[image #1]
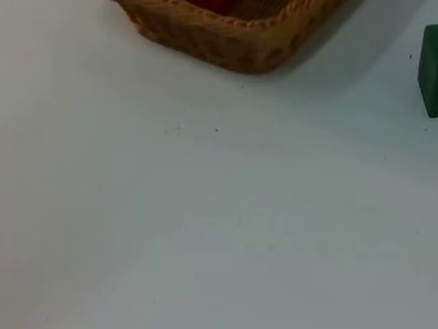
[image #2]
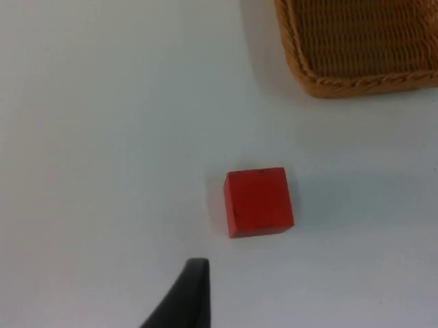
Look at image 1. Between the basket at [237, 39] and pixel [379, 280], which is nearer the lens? pixel [379, 280]
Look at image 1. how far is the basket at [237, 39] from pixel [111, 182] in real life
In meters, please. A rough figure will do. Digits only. 0.14
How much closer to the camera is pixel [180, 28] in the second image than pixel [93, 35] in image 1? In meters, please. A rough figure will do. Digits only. 0.24
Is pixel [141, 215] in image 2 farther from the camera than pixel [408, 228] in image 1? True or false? false
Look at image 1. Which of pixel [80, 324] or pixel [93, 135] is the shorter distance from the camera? pixel [80, 324]
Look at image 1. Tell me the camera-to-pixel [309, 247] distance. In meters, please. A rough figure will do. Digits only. 0.50
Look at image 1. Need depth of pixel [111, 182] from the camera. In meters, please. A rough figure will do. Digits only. 0.55
